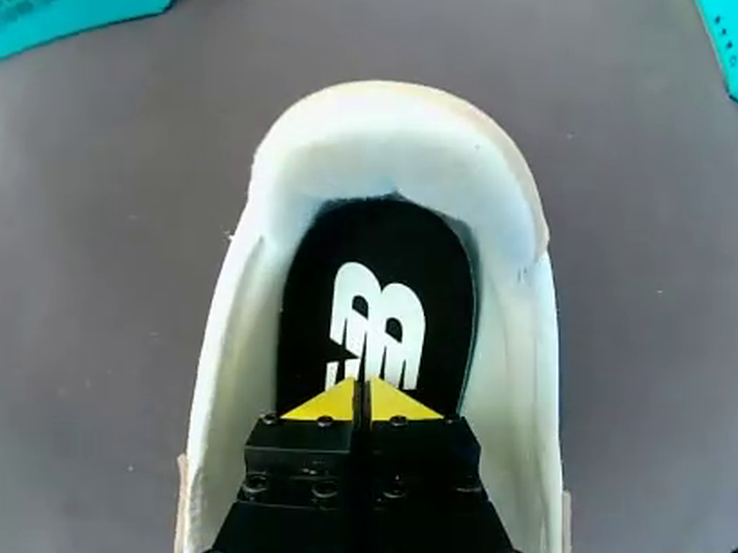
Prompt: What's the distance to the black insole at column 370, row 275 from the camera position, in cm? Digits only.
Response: 11.2

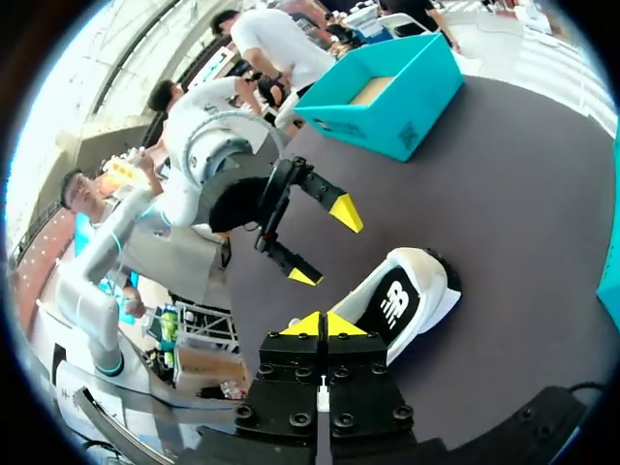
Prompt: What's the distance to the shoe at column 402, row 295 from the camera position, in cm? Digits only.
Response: 20.6

